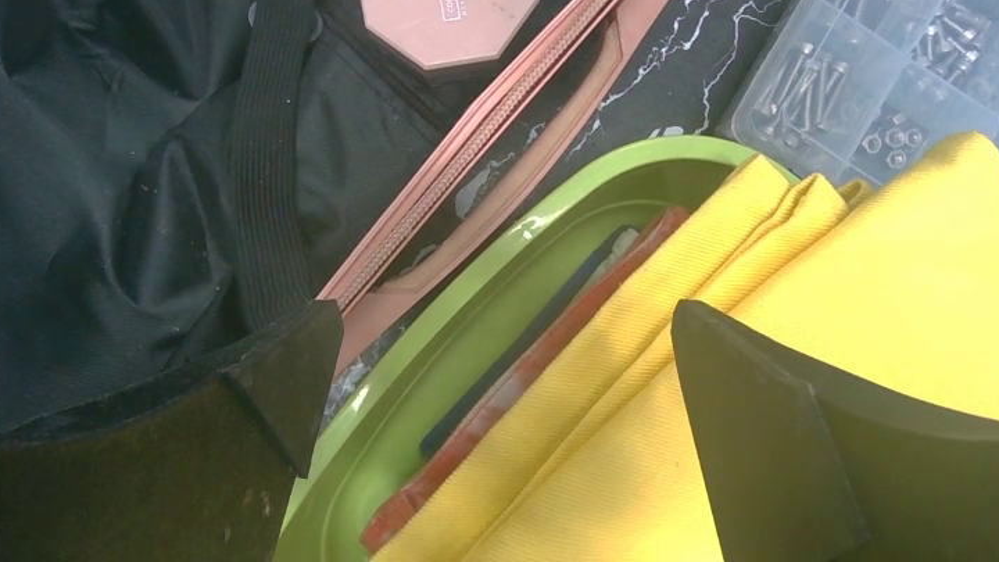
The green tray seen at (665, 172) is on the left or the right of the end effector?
right
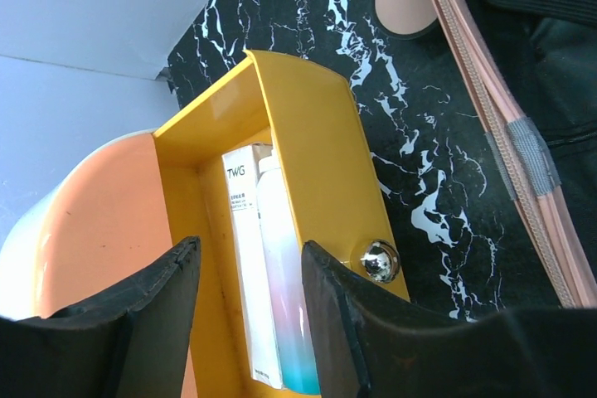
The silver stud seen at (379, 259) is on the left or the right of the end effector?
right
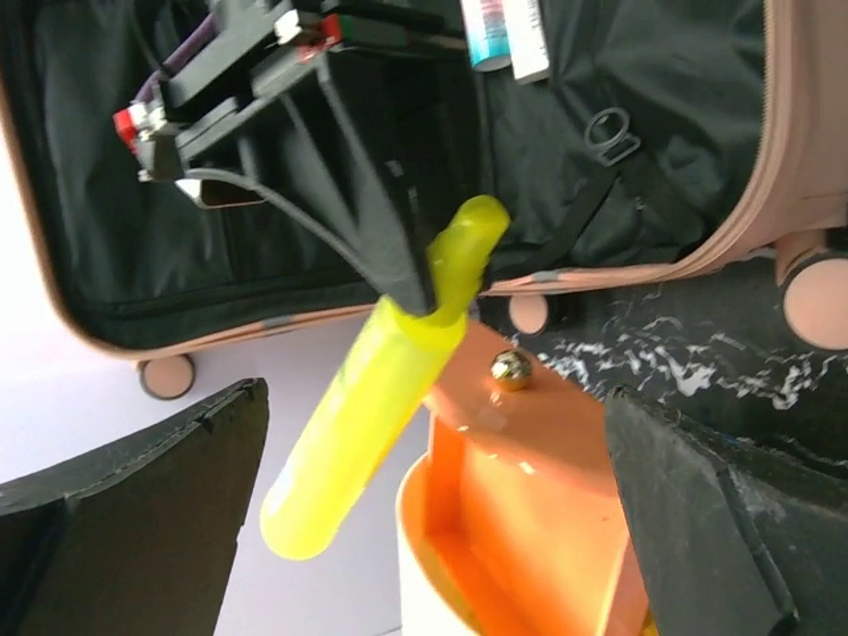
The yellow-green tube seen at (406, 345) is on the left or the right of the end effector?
left
